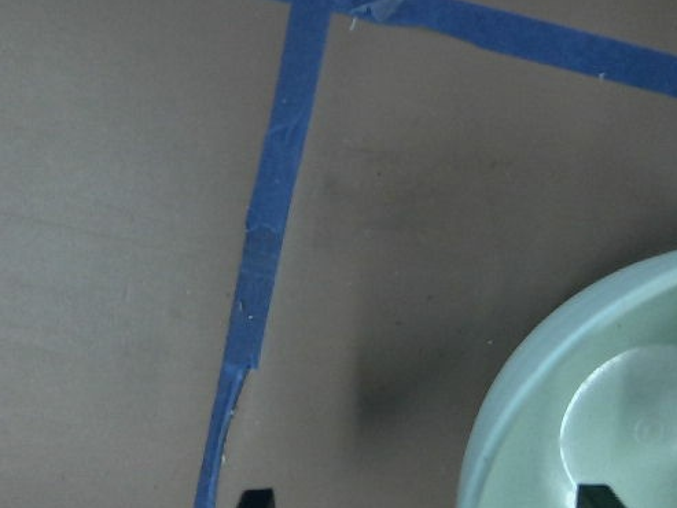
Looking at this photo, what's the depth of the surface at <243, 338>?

approx. 0.177 meters

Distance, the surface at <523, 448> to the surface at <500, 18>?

approx. 0.113 meters

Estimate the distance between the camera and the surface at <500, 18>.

approx. 0.159 meters

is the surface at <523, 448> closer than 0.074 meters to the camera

nope

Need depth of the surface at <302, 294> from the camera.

approx. 0.174 meters

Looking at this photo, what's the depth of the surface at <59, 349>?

approx. 0.178 meters

